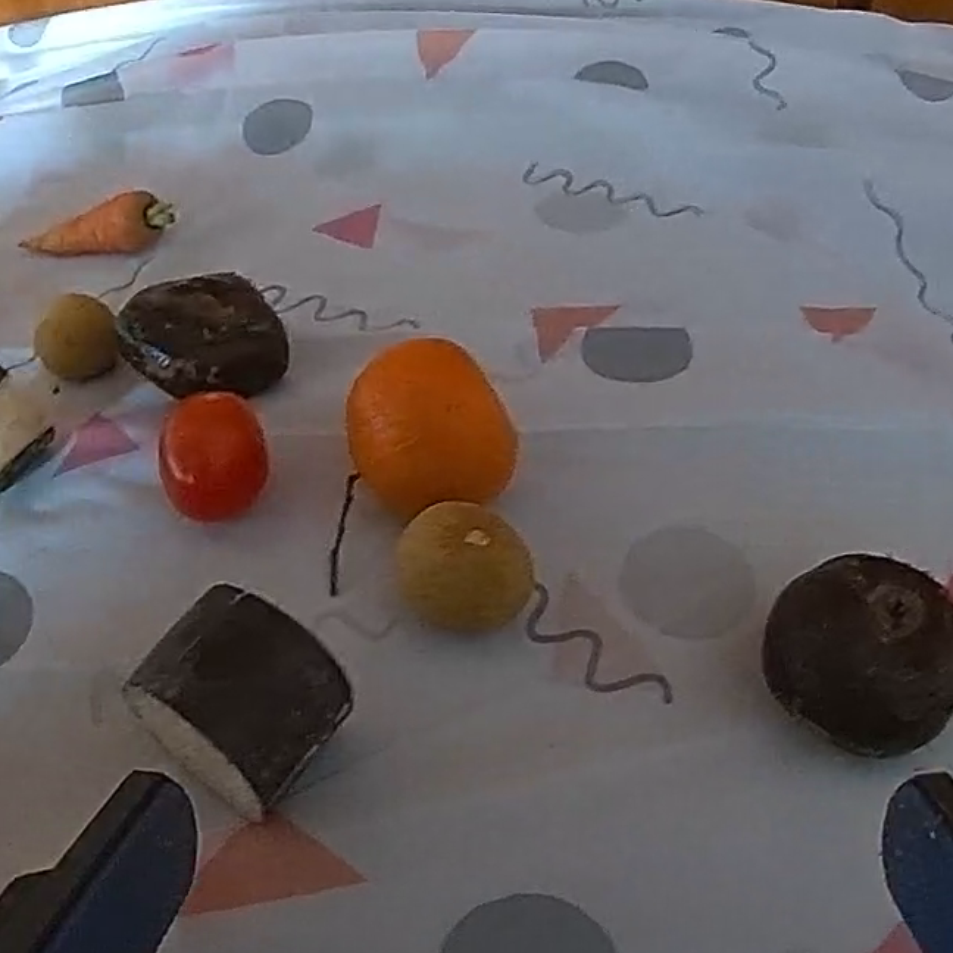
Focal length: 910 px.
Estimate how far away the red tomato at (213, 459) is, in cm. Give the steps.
Physical span ≈ 3.0 cm
Endpoints: (213, 393), (213, 524)
Span in the image = 524 - 393 = 131 px
Depth = focal length · physical span / span in the image = 910 · 3.0 / 131 = 20.8 cm
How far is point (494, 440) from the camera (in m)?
0.19
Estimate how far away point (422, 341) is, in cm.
19.9
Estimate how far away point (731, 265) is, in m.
0.28
